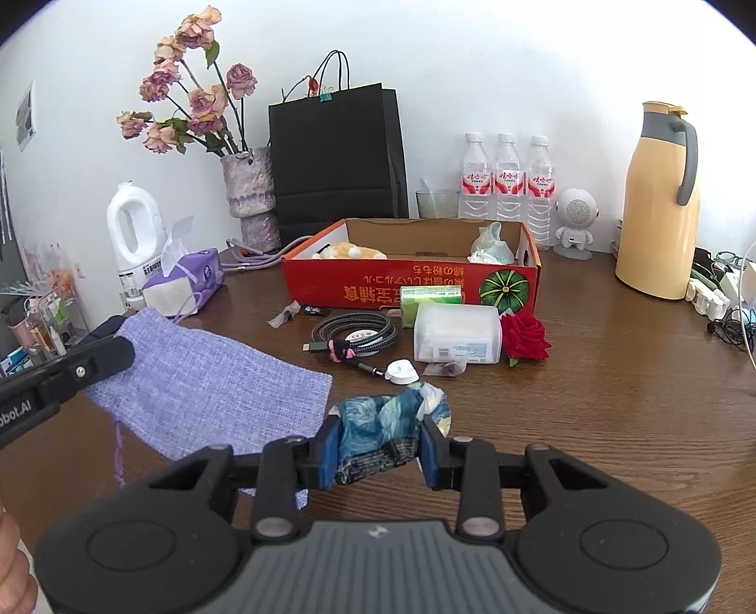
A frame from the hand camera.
[INFO] the white plastic box located at (x=447, y=331) width, estimated: 8.3 cm
[INFO] the blue cloth located at (x=379, y=427) camera range: 13.1 cm
[INFO] camera-to-black paper bag distance: 58.4 cm
[INFO] depth to the white plastic box located at (x=447, y=331): 32.6 cm
[INFO] spatial distance the red cardboard box located at (x=424, y=263) to the blue cloth located at (x=379, y=427): 29.9 cm
